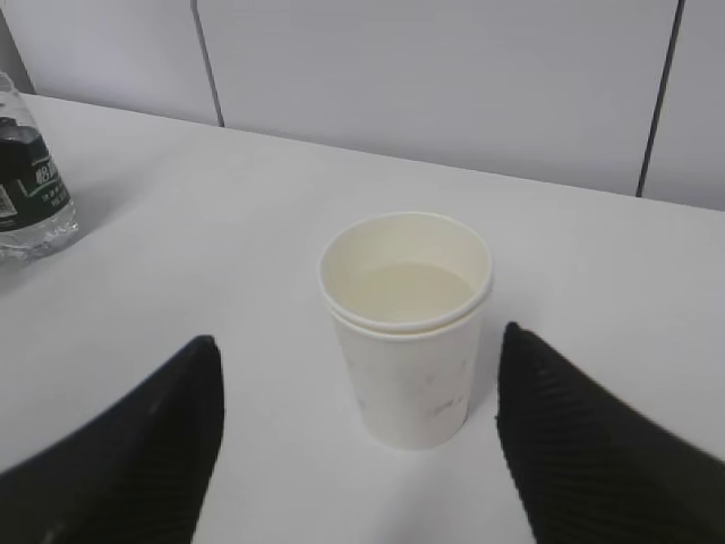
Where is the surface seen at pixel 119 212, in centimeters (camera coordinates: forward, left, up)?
(46.6, 20.5, 3.2)

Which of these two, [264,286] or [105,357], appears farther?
[264,286]

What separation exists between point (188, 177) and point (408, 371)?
1.176 ft

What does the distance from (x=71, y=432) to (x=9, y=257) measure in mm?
202

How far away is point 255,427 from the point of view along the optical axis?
10.92 inches

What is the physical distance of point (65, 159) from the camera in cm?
56.4

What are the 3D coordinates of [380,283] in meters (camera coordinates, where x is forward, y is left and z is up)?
(0.270, -0.007, -0.016)

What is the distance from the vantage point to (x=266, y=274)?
0.378 metres

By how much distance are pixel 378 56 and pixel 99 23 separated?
343 mm

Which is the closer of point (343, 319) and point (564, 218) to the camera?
point (343, 319)

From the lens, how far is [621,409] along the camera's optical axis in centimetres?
8.8

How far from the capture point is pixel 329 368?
0.998ft

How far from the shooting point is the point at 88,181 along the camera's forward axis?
51.8 cm

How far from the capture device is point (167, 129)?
1.973 feet

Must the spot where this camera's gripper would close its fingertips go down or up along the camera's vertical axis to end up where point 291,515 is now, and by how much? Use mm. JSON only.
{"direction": "down", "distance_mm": 87}

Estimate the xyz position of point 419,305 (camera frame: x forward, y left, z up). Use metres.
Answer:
(0.278, -0.027, -0.027)

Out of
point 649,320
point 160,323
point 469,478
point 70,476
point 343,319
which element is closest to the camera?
point 70,476

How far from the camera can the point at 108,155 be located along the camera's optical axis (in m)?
0.562

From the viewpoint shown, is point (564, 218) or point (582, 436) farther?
point (564, 218)

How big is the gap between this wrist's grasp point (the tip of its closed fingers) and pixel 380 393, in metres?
0.119

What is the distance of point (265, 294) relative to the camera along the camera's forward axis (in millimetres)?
361

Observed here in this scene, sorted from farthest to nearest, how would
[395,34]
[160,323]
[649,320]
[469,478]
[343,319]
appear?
[395,34] > [160,323] > [649,320] > [469,478] > [343,319]

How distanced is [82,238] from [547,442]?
0.428 metres

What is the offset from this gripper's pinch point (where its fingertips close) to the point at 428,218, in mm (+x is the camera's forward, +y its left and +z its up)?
(133, -30, 41)

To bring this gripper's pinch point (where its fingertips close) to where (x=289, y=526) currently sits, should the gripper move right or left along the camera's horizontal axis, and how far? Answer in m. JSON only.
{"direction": "left", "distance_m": 0.031}

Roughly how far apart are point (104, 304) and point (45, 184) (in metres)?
0.106

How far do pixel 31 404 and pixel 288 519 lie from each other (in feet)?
0.542
